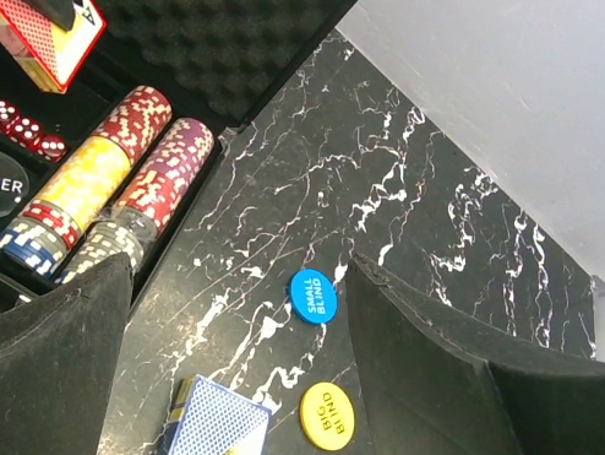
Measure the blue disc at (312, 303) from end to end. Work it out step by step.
True size ≈ 5.0 cm
Endpoints: (312, 269), (312, 323)
Apparent size = 323 − 269 = 54 px
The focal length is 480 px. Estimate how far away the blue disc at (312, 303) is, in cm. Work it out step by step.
Distance from the camera = focal length × true size / apparent size = 480 × 5.0 / 54 = 44.4 cm
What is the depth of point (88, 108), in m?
0.399
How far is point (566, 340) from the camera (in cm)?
61.5
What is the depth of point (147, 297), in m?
0.357
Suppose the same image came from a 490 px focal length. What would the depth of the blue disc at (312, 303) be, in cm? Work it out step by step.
Distance from the camera = focal length × true size / apparent size = 490 × 5.0 / 54 = 45.4 cm
